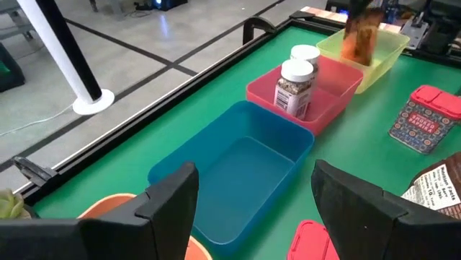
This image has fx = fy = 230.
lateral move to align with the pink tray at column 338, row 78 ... right 20.6 centimeters
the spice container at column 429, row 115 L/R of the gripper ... right
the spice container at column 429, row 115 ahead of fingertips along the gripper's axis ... 24.9 centimeters
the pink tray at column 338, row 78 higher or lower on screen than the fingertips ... higher
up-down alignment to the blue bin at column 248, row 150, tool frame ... down 10.7 centimeters
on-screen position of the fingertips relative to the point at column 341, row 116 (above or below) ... below
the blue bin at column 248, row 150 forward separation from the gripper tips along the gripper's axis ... 26.4 centimeters
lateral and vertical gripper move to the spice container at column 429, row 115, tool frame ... right 29.3 centimeters, down 4.1 centimeters
